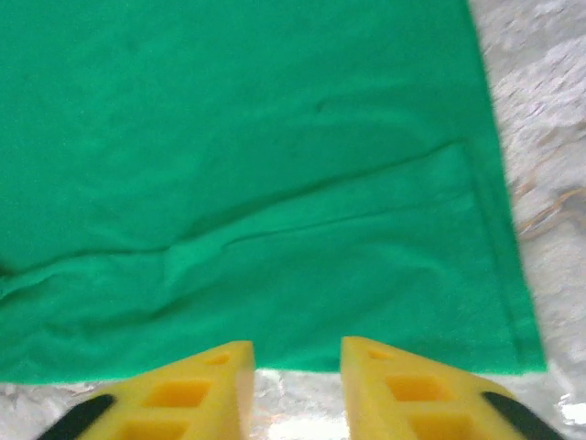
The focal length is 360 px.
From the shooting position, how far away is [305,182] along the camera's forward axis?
0.681ft

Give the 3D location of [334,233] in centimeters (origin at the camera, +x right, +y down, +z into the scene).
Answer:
(2.3, 0.7, 20.2)

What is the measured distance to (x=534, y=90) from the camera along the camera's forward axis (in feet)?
0.534

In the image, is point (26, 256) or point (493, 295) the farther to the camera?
point (26, 256)

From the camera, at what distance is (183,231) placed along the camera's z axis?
24.4 cm

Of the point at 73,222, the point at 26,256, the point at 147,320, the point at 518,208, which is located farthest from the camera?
the point at 26,256

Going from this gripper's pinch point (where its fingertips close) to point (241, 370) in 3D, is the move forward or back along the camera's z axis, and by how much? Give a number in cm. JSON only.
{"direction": "back", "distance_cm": 1.7}

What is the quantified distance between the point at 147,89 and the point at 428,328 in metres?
0.238

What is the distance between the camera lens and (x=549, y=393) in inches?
6.54

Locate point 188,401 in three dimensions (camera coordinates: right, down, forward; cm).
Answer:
(-2.2, 3.7, 7.3)

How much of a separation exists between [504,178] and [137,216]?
0.234 meters

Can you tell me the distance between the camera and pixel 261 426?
22.8 cm

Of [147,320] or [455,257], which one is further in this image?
[147,320]

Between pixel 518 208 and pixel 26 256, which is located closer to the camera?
pixel 518 208

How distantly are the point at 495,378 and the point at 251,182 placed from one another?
16.8cm

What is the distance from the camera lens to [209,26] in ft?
0.750

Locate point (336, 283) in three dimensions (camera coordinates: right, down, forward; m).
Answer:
(0.024, 0.036, 0.203)

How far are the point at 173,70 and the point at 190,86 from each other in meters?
0.020

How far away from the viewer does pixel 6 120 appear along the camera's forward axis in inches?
12.53

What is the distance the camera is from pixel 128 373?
0.875 feet

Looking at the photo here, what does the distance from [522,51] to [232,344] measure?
18.0 centimetres

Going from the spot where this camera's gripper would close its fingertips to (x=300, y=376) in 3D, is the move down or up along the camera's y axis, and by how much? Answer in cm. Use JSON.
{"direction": "down", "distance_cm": 5.9}

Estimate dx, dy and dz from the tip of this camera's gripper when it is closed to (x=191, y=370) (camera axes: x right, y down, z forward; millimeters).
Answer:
(-22, -4, -20)

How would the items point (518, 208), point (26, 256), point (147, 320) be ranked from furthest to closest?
point (26, 256) → point (147, 320) → point (518, 208)

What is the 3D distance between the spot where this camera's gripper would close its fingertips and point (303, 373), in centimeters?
13.4

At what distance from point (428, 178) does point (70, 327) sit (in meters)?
0.301

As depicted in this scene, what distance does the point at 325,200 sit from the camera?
8.00 inches
